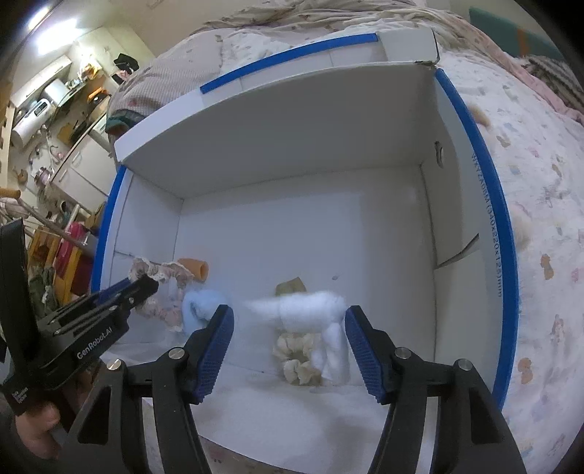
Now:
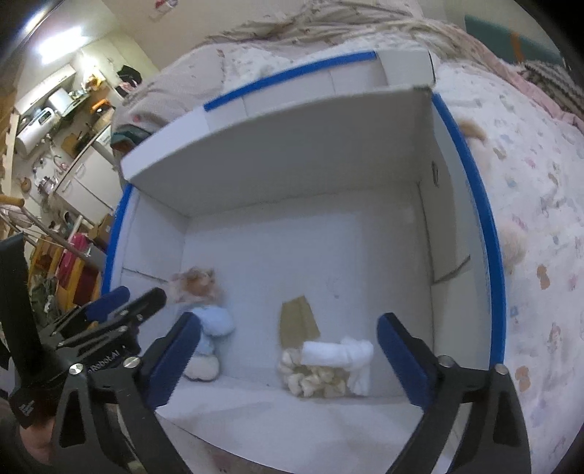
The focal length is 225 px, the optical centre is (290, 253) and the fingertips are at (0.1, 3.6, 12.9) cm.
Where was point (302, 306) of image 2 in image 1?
[297, 289]
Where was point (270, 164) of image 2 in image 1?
[267, 141]
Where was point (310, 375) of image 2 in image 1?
[306, 361]
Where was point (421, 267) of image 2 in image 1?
[424, 250]
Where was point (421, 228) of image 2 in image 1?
[424, 210]
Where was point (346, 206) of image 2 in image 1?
[346, 186]
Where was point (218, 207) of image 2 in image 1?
[213, 187]
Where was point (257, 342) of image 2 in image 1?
[251, 326]
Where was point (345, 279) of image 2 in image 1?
[343, 261]
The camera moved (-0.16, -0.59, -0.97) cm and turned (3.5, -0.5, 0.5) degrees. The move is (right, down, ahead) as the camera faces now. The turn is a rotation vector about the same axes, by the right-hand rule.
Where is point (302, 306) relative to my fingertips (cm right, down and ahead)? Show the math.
Same point in image 1: (297, 289)
Lens distortion: small
With the camera's turn undone = (297, 289) rotated by (-3.5, 0.5, -0.5) degrees = (299, 303)
Parallax in x = 299 - 302 = -3 px, too small to triangulate
Depth by eye ≈ 20.4 cm
Right of the camera ≈ 1.1 cm
Down from the camera ≈ 5.0 cm
From the fingertips = (right, down, depth) - fingertips = (1.1, 5.0, 20.4) - (0.1, 3.6, 12.9) = (1.0, 1.4, 7.5) cm
Between the fingers? no
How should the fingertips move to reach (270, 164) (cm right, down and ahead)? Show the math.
Same point in image 1: (267, 141)
Lens distortion: small
With the camera's turn undone = (267, 141) rotated by (-3.5, 0.5, -0.5) degrees = (269, 158)
Parallax in y = 158 - 164 = -6 px, too small to triangulate
Depth by eye ≈ 20.8 cm
Right of the camera ≈ -1.9 cm
Down from the camera ≈ -8.7 cm
From the fingertips = (right, down, depth) - fingertips = (-1.9, -8.7, 20.8) - (0.1, 3.6, 12.9) = (-2.0, -12.3, 7.9) cm
Between the fingers? no
